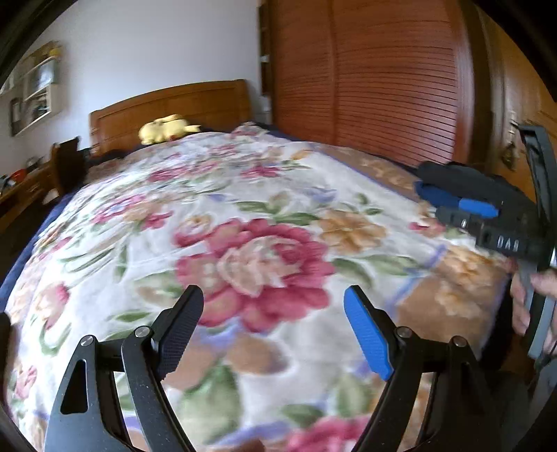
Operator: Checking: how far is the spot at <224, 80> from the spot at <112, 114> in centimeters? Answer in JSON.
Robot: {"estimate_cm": 102.0}
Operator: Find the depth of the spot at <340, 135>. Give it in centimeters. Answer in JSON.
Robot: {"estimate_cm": 99.4}
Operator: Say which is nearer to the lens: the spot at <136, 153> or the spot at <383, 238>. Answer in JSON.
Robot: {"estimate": "spot at <383, 238>"}
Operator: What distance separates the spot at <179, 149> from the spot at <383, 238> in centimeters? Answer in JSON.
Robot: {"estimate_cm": 130.4}
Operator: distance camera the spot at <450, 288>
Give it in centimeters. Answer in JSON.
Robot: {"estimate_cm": 24.2}
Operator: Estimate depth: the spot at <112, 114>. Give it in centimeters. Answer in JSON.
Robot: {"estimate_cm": 117.4}
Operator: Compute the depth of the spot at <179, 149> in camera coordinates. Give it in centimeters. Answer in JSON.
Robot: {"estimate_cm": 122.7}
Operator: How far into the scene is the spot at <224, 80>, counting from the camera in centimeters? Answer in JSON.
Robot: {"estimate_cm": 152.8}
